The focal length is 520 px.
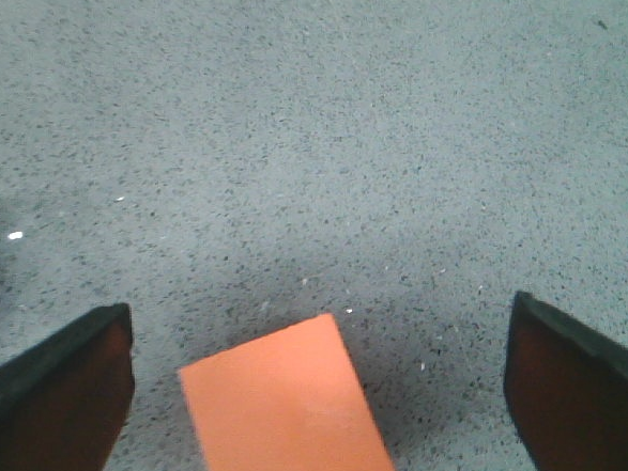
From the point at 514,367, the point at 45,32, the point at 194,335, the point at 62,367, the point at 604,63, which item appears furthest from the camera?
the point at 604,63

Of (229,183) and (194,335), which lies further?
(229,183)

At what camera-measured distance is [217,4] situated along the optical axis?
351 mm

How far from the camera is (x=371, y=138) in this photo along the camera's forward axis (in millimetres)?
321

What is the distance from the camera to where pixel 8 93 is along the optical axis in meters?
0.297

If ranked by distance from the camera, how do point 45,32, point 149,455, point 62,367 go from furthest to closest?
point 45,32 → point 149,455 → point 62,367

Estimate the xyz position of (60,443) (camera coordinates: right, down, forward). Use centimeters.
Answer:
(-3.6, 2.9, 7.6)

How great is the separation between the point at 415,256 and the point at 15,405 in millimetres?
242

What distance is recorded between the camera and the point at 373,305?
27.4cm

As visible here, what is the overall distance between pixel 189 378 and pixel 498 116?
261mm

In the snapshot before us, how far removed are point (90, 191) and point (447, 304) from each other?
0.198 m

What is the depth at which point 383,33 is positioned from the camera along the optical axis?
36.2 centimetres

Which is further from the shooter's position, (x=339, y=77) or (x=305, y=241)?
(x=339, y=77)

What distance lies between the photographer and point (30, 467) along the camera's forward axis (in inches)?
2.73

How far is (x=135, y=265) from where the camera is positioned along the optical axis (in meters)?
0.264

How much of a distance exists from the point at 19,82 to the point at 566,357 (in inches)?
12.62

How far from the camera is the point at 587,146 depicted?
13.49 inches

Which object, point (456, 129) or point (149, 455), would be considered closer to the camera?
point (149, 455)

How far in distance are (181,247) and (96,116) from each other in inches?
3.77

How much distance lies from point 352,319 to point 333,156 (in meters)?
0.100

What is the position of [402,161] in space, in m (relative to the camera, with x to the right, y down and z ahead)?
(0.054, -0.045, 0.316)

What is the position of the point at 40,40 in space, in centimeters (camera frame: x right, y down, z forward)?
(-16.5, -11.8, 31.7)

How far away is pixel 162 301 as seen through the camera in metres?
0.258
